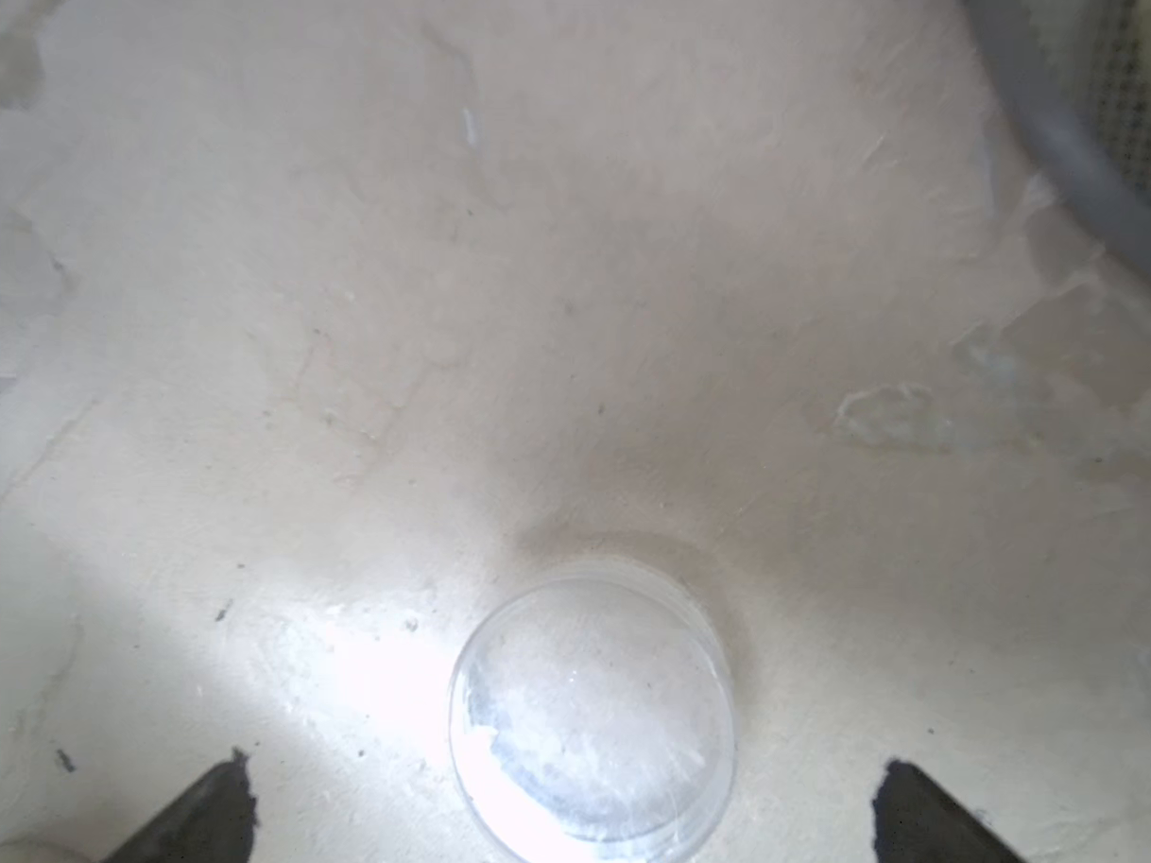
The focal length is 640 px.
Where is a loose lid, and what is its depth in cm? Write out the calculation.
Pixel: (597, 724)
Edges: (448, 739), (734, 708)
Span in pixels = sqrt((734 - 448)**2 + (739 - 708)**2) = 288 px
Physical span ~ 7.0 cm
Depth = focal length * physical span / span in pixels = 640 * 7.0 / 288 = 15.6 cm
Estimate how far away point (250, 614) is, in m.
0.168
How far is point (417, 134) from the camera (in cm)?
15.5
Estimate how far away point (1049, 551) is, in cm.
13.6
